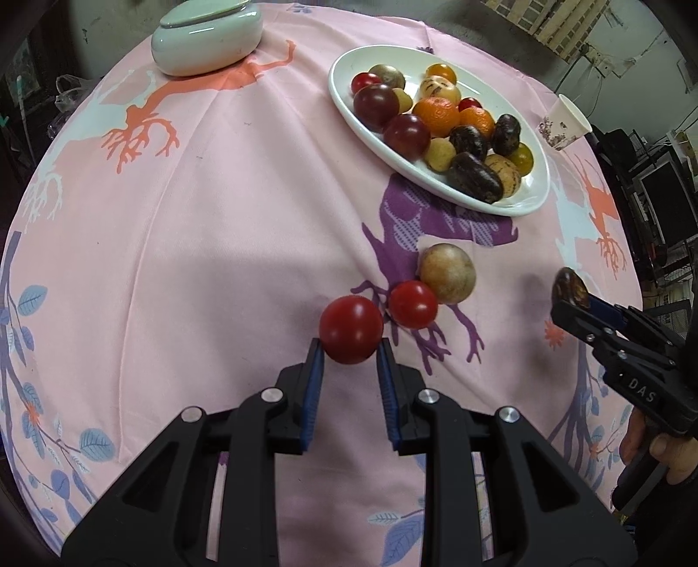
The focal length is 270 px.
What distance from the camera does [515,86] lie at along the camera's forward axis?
0.33 meters

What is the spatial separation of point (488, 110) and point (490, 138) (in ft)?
0.43

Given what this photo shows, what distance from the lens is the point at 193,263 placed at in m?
0.15

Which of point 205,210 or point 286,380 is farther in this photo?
point 205,210

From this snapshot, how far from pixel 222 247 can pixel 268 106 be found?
13.8 cm

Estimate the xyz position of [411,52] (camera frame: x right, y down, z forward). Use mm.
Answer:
(79, -286, 245)

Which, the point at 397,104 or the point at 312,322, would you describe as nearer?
the point at 312,322

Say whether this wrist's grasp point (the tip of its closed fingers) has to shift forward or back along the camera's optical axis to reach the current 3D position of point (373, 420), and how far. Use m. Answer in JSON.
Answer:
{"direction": "forward", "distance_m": 0.020}

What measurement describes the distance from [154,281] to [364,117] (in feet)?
0.66

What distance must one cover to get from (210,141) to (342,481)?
268mm

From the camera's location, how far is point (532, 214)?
23.6 cm

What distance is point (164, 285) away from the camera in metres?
0.14

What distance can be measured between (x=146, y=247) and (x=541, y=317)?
12.95 inches

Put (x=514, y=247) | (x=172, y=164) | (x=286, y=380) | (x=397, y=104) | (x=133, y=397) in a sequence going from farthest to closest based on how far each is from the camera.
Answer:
(x=514, y=247) → (x=397, y=104) → (x=172, y=164) → (x=133, y=397) → (x=286, y=380)

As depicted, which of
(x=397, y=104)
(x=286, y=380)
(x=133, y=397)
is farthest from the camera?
(x=397, y=104)

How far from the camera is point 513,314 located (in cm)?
19.5

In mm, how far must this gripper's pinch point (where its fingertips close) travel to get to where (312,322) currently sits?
37

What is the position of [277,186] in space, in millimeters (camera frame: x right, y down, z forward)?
(-51, -65, 178)

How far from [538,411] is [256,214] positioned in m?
0.28

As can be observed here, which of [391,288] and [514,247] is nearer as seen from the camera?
[391,288]

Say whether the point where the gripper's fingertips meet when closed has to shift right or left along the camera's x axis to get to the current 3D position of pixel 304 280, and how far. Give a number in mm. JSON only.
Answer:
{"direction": "left", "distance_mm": 28}

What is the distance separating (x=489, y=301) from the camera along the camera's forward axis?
192 mm

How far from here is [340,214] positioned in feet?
0.58

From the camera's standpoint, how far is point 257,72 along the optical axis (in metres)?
0.21

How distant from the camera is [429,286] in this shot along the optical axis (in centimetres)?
16.2

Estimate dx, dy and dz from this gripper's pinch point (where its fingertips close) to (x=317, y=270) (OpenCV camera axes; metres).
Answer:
(-0.020, -0.039, 0.039)

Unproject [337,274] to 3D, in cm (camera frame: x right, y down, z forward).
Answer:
(-0.8, -0.2, 17.1)
